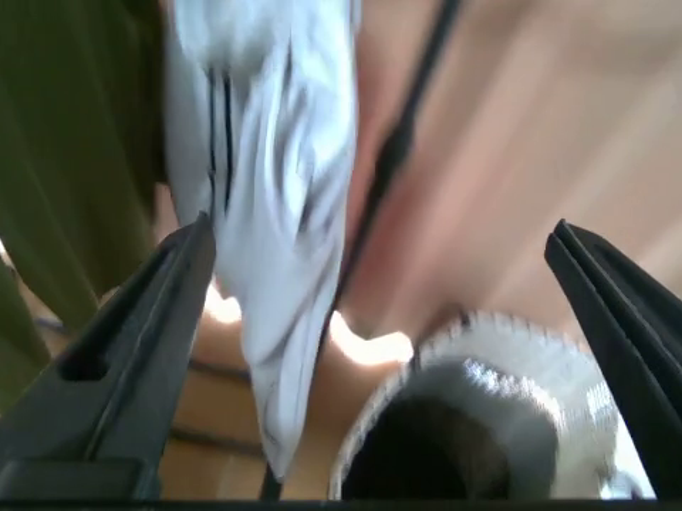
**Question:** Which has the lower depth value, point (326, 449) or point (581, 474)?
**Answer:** point (581, 474)

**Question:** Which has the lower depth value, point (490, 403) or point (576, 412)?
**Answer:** point (576, 412)

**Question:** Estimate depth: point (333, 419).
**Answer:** approx. 103.7 centimetres

